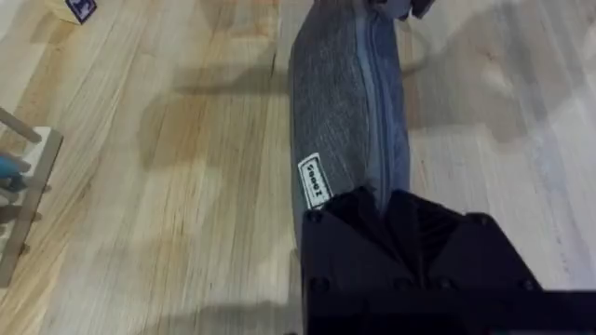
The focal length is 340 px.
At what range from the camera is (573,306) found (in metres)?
0.093

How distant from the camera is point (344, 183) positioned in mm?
198

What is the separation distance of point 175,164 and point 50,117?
0.127 m

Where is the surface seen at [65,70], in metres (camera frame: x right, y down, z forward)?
(-0.219, -0.096, 0.324)

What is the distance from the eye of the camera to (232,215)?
26.3cm

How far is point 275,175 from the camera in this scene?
277mm

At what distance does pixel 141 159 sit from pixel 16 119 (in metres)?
0.089

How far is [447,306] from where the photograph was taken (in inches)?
3.74

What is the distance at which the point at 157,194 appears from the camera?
0.270 metres

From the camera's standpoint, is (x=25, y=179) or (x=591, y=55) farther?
(x=591, y=55)

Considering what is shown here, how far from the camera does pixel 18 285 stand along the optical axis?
241 millimetres

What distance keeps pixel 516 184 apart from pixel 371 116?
164 millimetres

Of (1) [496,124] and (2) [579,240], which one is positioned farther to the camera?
(1) [496,124]

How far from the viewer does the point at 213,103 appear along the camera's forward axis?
0.307 meters

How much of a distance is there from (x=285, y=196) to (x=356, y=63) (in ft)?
0.380

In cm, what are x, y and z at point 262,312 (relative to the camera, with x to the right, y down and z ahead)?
(-2.3, 9.7, 23.4)

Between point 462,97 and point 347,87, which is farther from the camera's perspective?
point 462,97

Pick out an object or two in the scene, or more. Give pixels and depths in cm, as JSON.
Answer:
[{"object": "rack", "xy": [28, 187], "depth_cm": 25.8}, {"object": "bag", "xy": [349, 103], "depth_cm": 20.0}]
